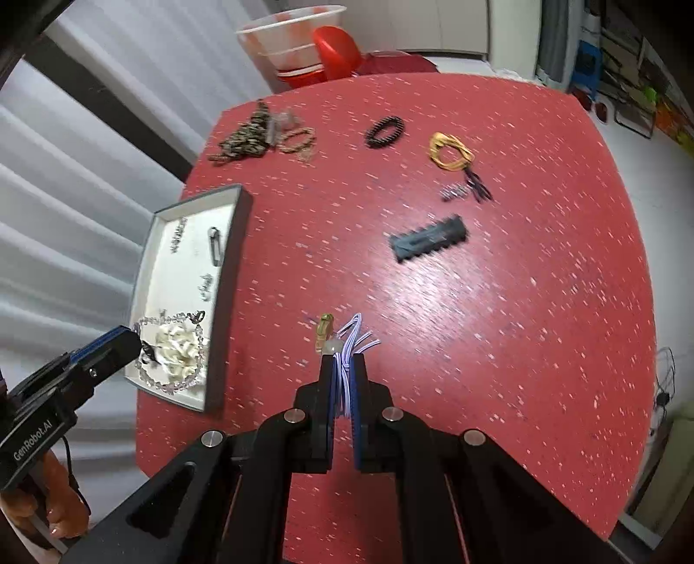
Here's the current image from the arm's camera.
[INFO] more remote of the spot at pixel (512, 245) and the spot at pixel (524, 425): the spot at pixel (512, 245)
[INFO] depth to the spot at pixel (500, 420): 0.199 meters
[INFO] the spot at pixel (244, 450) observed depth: 0.066 meters
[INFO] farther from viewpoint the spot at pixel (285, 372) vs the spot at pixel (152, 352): the spot at pixel (152, 352)
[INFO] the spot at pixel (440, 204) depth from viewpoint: 0.268 meters
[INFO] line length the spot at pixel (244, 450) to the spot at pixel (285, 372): 0.209 meters
